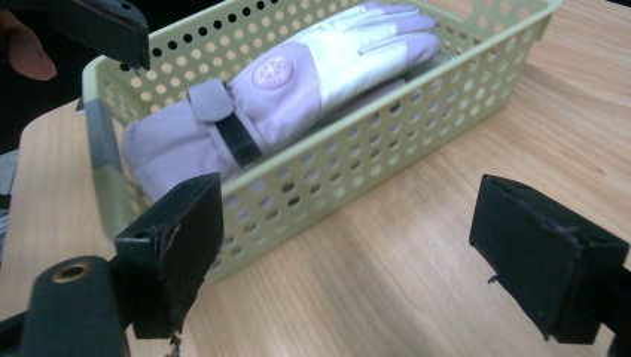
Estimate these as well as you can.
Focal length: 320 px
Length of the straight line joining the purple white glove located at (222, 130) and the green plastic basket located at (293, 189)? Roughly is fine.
60 mm
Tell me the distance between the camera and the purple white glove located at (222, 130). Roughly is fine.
200 mm
